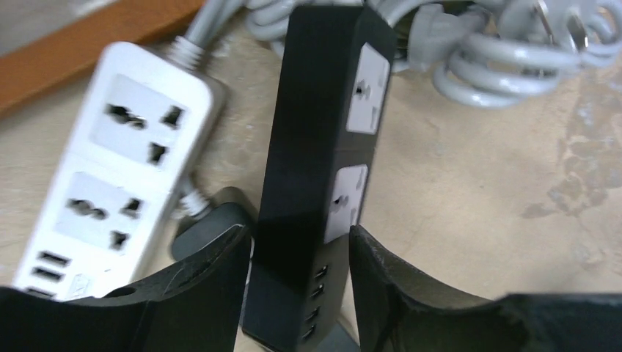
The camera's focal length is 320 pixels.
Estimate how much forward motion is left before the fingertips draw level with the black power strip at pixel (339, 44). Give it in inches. roughly 1.1 inches
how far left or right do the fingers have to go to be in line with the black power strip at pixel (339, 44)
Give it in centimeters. right 1.6 centimeters
